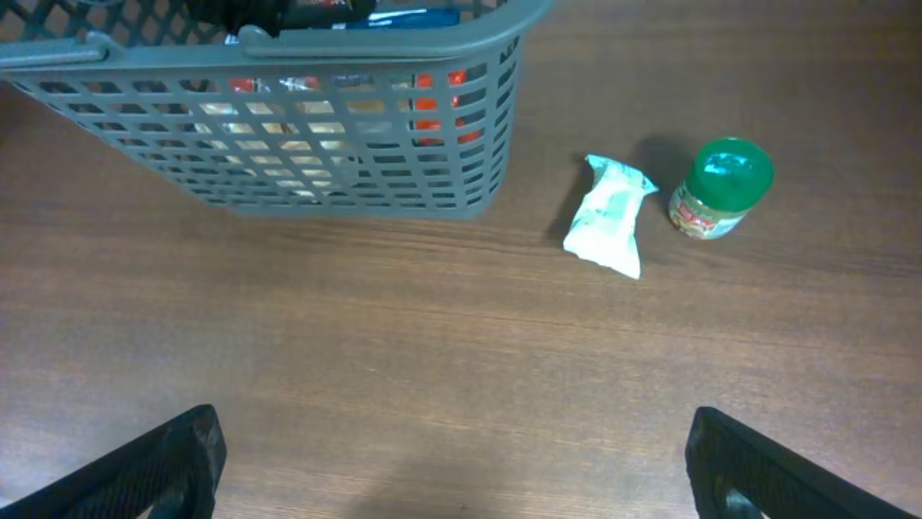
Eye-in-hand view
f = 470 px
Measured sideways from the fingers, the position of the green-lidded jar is 23.2 centimeters to the right.
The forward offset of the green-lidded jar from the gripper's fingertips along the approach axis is 32.4 centimeters.
